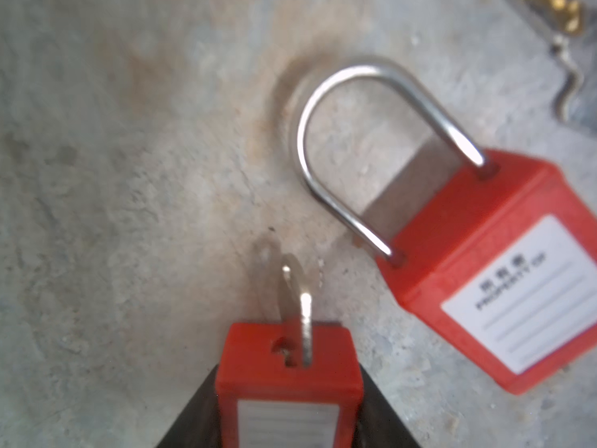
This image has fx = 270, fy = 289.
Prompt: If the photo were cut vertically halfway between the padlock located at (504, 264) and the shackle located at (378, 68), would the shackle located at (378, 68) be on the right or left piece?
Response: left

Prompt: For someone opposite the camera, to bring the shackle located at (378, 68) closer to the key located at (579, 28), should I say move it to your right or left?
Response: left

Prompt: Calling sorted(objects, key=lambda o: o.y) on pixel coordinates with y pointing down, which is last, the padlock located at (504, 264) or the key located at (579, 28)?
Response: the padlock

